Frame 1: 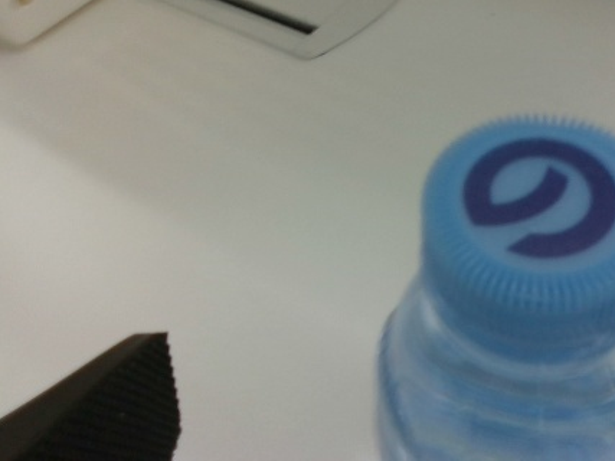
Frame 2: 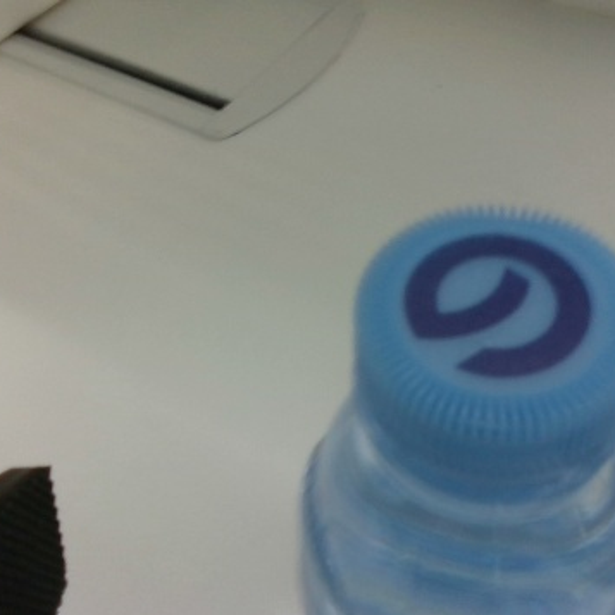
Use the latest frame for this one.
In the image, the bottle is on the right.
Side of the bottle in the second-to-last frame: right.
